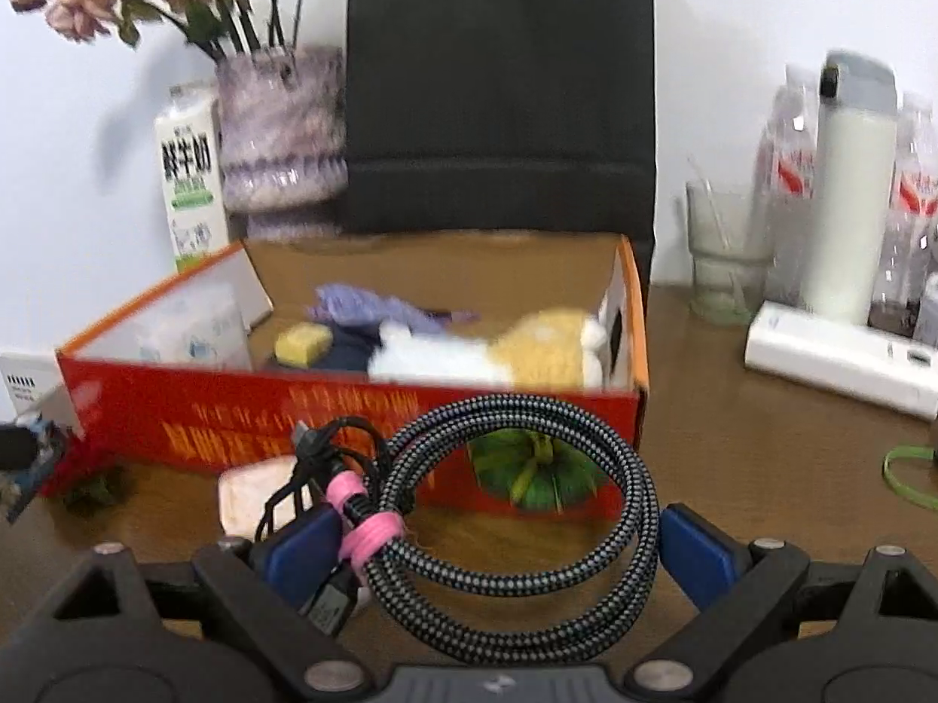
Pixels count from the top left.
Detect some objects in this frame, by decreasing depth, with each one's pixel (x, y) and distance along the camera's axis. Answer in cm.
purple flower vase: [282, 164], 44.1 cm
clear plastic water bottle: [786, 156], 42.4 cm
glass cup: [729, 236], 41.0 cm
white thermos bottle: [857, 128], 31.4 cm
orange and white plush toy: [549, 349], 26.8 cm
red cardboard box: [212, 421], 25.1 cm

